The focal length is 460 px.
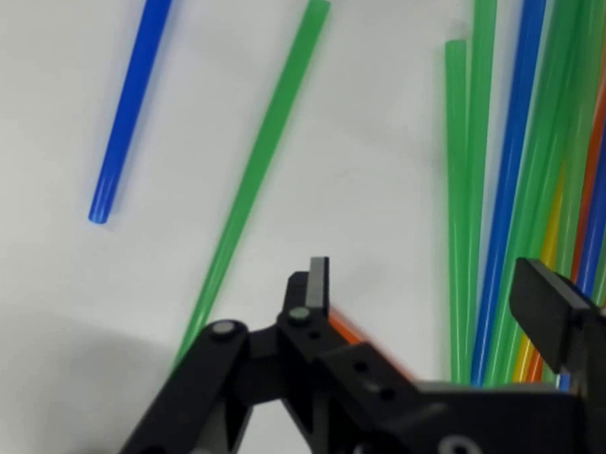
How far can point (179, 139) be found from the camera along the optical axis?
0.19 metres

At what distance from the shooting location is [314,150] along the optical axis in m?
0.20

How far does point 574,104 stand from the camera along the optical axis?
186 millimetres

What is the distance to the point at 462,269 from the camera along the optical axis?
22.1 centimetres

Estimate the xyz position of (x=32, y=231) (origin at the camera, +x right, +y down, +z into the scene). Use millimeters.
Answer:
(-119, 2, 210)

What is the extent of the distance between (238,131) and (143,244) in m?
0.07

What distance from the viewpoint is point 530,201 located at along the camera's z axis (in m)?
0.20

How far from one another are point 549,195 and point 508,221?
2.1cm

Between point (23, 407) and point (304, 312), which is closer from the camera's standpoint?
point (304, 312)

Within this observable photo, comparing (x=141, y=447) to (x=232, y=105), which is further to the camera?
(x=232, y=105)

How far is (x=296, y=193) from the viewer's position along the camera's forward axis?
204mm

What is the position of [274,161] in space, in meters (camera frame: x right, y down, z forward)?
(-0.012, -0.028, 0.197)

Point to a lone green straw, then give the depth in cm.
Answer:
[263,143], 19.3 cm

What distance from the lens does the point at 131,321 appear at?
23.6cm

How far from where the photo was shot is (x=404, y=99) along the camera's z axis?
0.608 ft

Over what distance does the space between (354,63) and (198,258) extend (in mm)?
113

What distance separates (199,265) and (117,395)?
0.10 metres

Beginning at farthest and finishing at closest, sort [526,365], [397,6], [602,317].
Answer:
[526,365]
[397,6]
[602,317]
